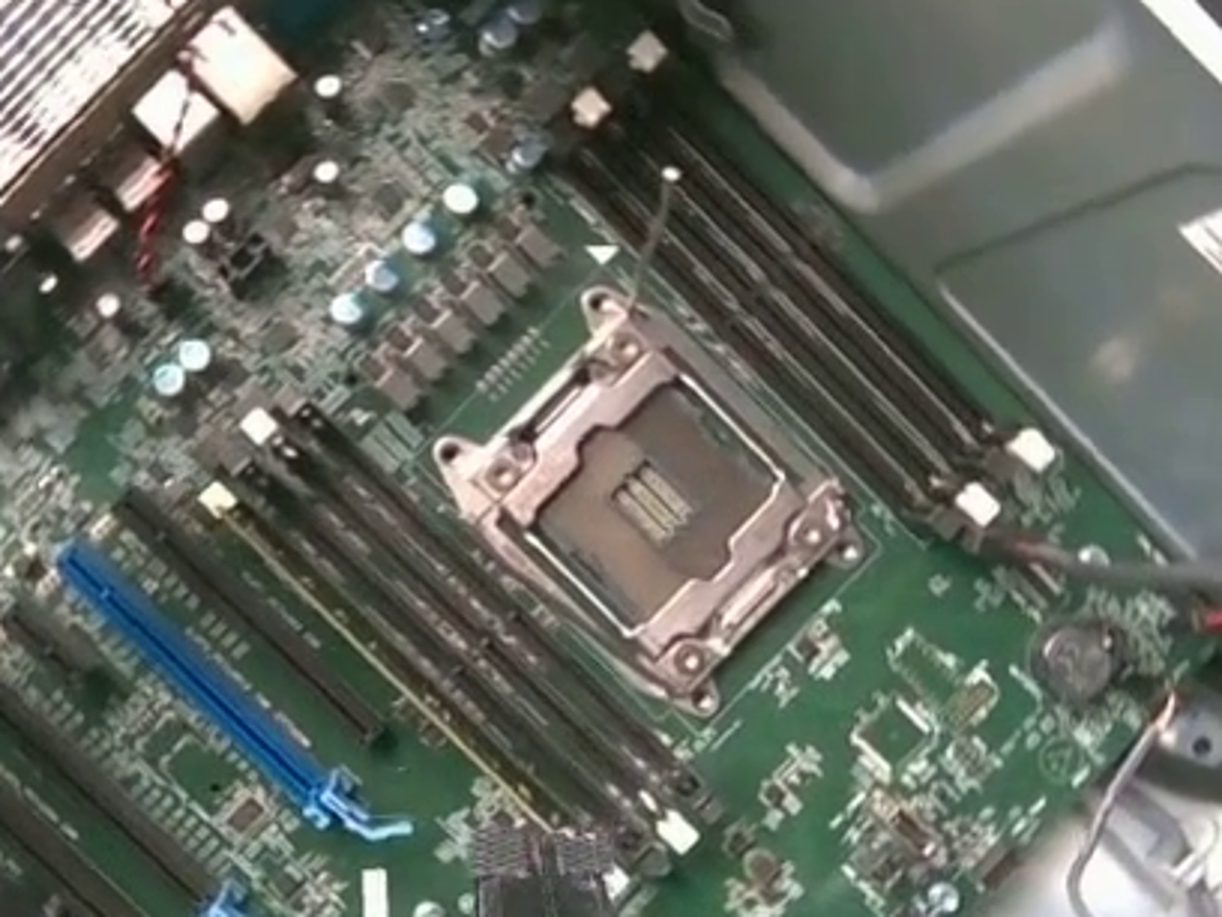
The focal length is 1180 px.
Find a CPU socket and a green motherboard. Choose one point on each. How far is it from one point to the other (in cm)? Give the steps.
CPU socket: at (639, 492), depth ~ 31.5 cm
Green motherboard: at (333, 561), depth ~ 31.0 cm
Gap in the image plane ~ 8.3 cm
Depth gap = 31.5 - 31.0 = 0.5 cm
Total distance = sqrt(gap in the image plane**2 + depth gap**2) = sqrt(8.3**2 + 0.5**2) = 8.3 cm
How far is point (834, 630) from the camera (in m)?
0.32
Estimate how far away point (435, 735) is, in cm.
31.2
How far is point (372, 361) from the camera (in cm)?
31.1
